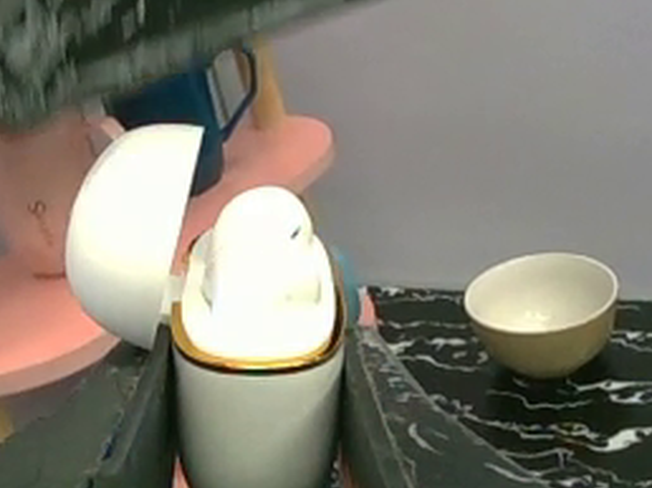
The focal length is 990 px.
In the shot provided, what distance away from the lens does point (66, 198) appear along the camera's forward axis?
0.637 m

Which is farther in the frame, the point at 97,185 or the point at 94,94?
the point at 94,94

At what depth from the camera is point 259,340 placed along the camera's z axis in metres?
0.120

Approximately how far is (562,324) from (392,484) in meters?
0.728

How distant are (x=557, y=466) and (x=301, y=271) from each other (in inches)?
23.62

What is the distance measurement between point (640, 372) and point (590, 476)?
122 mm

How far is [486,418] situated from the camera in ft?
2.451

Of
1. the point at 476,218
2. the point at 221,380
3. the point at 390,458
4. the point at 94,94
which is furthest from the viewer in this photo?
the point at 476,218

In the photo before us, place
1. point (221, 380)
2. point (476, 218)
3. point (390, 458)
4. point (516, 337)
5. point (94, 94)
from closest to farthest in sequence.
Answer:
point (390, 458), point (221, 380), point (94, 94), point (516, 337), point (476, 218)

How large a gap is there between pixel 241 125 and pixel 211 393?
752mm

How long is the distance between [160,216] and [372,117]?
2.742ft

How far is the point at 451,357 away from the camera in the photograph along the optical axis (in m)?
0.830

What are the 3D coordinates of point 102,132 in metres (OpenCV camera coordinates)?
(-0.144, -0.071, 0.626)

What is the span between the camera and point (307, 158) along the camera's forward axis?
76.9cm

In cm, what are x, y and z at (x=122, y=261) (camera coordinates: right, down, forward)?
(-2.5, 0.2, 11.8)

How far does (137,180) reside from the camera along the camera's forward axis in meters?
0.122

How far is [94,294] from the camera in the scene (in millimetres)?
120

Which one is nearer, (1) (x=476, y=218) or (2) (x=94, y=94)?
(2) (x=94, y=94)

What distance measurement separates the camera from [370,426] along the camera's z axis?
0.342 feet

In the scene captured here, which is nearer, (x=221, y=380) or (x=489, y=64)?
(x=221, y=380)

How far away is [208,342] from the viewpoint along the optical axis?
0.120 m

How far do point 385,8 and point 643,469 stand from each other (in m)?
0.448

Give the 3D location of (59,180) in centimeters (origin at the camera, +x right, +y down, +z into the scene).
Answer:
(-17.3, -4.1, 63.0)
